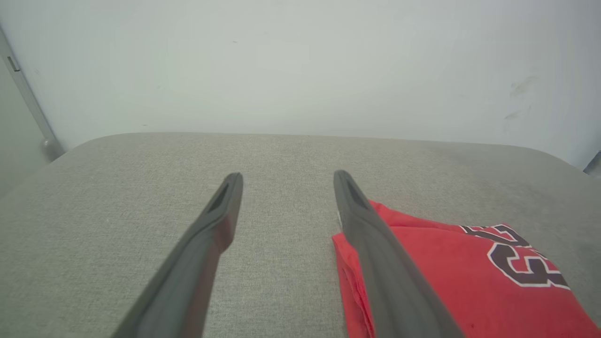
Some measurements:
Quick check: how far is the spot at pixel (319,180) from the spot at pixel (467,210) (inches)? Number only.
8.3
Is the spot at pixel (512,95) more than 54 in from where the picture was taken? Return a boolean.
false
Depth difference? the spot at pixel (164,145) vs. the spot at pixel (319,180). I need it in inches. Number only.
3.2
